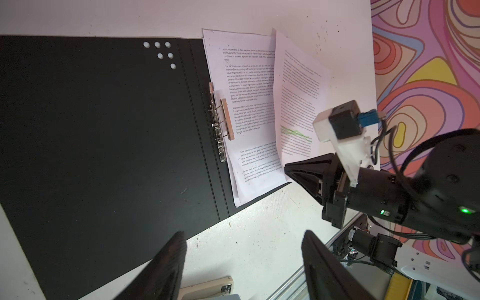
does the files at pixel [244, 103] fall within 0.4m of gripper tips
Yep.
gripper axis vs the spring clip at pixel [220, 122]: inside 0.05m?
Yep.
